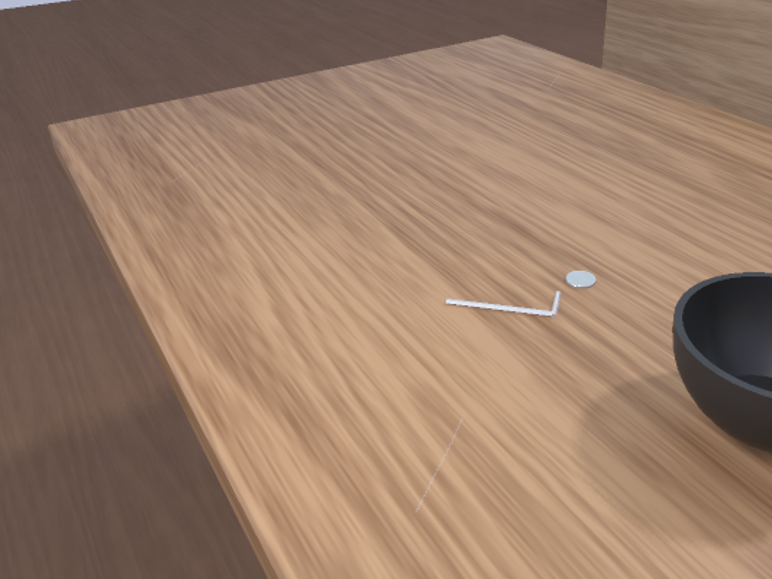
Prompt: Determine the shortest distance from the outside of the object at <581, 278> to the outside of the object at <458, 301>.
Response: 12 millimeters

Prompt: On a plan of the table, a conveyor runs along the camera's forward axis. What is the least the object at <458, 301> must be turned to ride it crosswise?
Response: 18°

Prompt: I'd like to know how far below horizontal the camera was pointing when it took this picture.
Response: 33°

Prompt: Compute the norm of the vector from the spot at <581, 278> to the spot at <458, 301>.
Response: 82 millimeters

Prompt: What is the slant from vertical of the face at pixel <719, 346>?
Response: 34°

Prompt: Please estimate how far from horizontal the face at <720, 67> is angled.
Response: 90°

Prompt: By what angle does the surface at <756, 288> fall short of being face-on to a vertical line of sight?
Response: 85°

